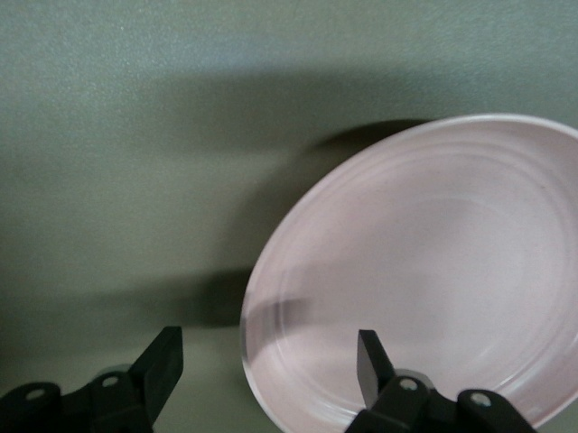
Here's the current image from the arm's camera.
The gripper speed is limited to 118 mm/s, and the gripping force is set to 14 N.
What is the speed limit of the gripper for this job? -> The gripper speed is limited to 118 mm/s.
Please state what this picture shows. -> The picture shows a pale pink, round dish resting on a plain grey-green surface, with the two black fingers of a gripper visible at the bottom edge.
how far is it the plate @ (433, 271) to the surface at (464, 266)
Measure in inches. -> My estimate is 0.7 inches.
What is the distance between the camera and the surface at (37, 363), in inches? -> Roughly 6.9 inches.
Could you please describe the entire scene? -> A pale pink, round dish lies on a plain grey-green surface and extends beyond the right side of the view. Two black gripper fingers enter from the bottom edge, one to the left of the dish and the other over it. Soft shadows fall across the surface and part of the dish.
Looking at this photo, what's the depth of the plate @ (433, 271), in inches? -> Its depth is about 7.1 inches.
